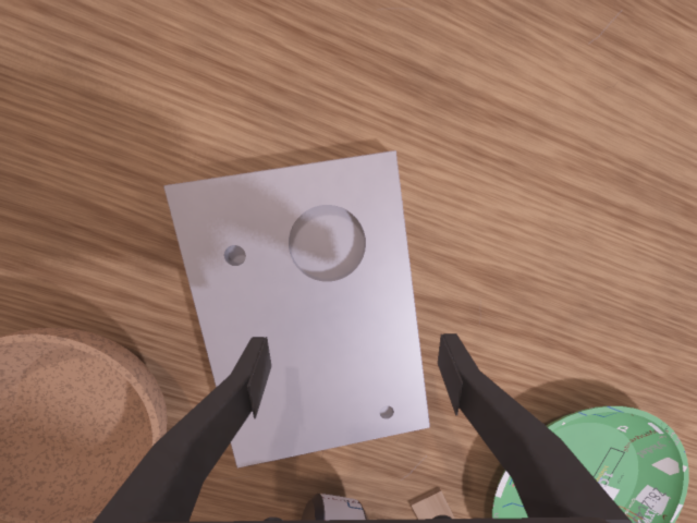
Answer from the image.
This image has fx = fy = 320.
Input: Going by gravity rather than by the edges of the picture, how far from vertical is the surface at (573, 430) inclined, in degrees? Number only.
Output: 88
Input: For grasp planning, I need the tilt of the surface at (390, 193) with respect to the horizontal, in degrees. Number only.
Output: 0
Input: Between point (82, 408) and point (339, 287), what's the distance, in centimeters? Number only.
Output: 17.1
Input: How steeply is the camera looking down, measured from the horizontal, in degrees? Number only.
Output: 78
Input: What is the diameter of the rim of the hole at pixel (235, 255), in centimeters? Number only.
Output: 1.2
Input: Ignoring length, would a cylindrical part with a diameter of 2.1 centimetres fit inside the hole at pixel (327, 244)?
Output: Yes
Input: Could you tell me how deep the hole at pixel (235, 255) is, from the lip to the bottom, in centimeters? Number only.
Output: 1.0
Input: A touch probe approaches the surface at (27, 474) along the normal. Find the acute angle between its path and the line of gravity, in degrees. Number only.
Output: 55
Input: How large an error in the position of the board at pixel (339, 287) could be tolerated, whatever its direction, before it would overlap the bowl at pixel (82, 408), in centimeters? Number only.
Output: 2.7
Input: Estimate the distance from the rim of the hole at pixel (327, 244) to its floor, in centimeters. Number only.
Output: 0.8
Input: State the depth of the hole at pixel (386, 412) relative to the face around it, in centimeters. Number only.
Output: 0.4
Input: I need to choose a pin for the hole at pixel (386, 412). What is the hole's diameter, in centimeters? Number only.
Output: 1.0
